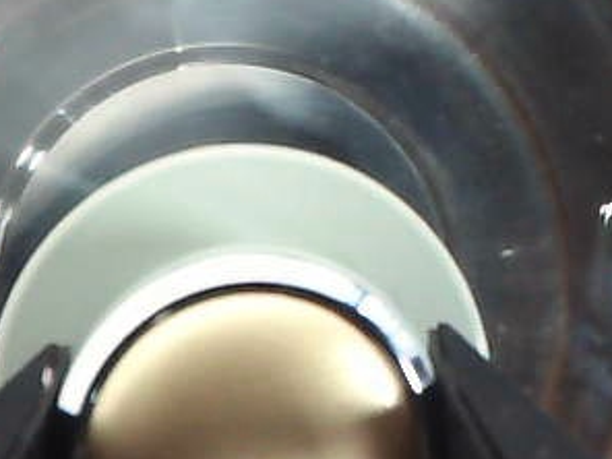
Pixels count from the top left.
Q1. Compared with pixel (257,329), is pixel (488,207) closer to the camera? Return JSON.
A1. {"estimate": false}

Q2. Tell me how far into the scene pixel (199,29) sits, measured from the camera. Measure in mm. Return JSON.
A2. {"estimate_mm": 261}

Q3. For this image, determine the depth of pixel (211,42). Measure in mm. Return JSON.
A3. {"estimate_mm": 265}

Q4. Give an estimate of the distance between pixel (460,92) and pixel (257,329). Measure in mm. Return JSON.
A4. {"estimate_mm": 169}

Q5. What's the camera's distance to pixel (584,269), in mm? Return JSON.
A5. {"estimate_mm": 257}

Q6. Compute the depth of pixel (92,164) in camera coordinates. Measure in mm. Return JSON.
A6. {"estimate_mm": 263}

